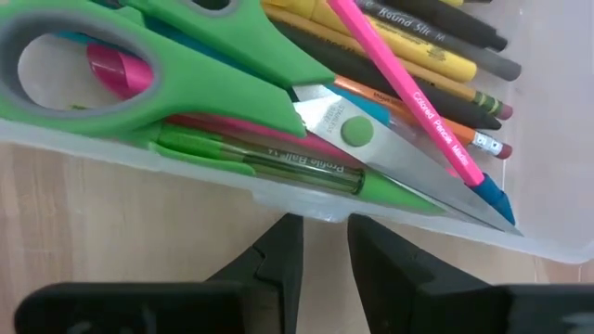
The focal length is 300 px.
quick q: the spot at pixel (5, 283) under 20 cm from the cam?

yes

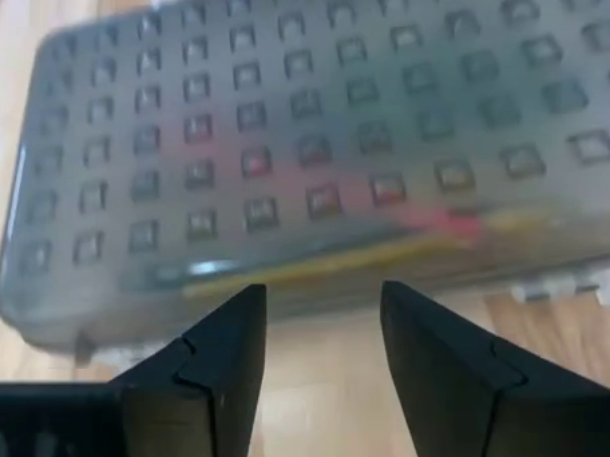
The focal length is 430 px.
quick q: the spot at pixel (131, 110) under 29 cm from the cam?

yes

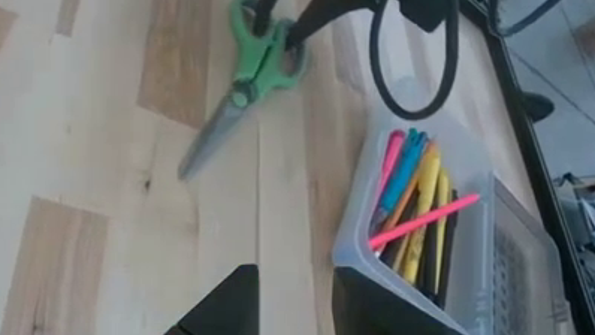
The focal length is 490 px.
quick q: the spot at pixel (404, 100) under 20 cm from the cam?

no

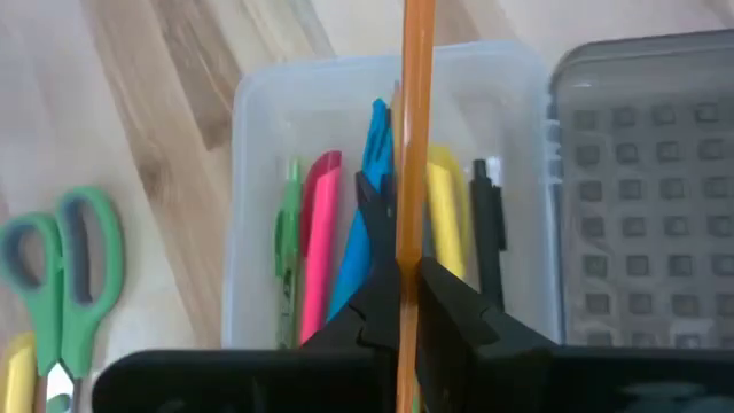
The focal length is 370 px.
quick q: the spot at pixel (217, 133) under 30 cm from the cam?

yes

